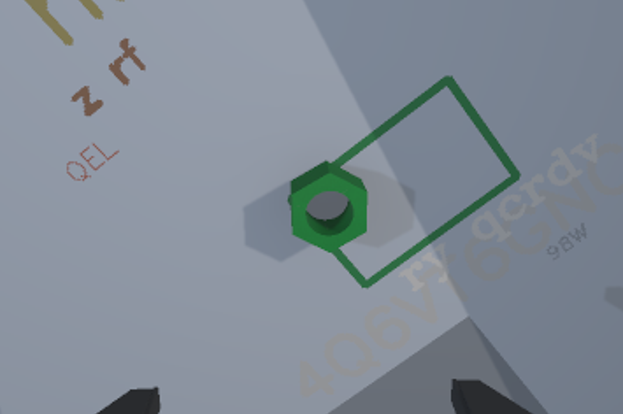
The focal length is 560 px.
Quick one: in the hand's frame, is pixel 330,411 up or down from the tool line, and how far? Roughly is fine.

down 97 millimeters

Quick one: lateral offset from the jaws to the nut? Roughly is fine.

right 13 millimeters

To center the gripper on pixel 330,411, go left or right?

right

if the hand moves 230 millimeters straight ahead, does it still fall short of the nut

no

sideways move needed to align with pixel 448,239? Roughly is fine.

right 55 millimeters

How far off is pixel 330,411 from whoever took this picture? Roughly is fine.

roughly 233 millimeters

